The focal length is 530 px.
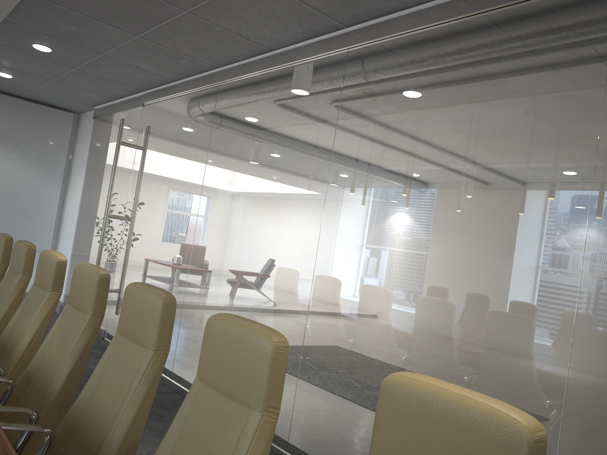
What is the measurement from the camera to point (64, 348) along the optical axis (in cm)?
291

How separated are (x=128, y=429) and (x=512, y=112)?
263cm

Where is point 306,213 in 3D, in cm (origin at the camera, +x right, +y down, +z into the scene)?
(3, -12, 436)

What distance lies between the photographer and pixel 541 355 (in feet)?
9.08

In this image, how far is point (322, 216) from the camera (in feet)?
13.8

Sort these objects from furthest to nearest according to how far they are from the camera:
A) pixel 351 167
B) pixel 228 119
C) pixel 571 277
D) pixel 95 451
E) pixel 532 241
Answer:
pixel 228 119, pixel 351 167, pixel 532 241, pixel 571 277, pixel 95 451

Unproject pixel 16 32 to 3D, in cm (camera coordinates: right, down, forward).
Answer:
(-307, -208, 561)

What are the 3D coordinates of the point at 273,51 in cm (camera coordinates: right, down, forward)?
(-28, -167, 498)

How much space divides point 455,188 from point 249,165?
234 cm

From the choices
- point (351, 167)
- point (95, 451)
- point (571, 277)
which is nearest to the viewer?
point (95, 451)

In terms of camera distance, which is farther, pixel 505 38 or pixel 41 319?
pixel 41 319

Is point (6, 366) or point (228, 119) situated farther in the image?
point (228, 119)

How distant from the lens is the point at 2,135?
8674 mm

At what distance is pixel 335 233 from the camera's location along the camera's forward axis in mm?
4070

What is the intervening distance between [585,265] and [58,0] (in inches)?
181

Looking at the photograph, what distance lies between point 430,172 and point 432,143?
194 millimetres

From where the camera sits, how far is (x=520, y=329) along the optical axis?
2.87 meters

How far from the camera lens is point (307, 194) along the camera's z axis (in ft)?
14.4

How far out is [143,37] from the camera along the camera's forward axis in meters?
5.15

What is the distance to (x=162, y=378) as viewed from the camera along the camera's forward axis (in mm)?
5773

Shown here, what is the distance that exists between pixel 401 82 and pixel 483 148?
2.97 ft

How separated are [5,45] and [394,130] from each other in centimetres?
497

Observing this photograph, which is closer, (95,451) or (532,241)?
(95,451)
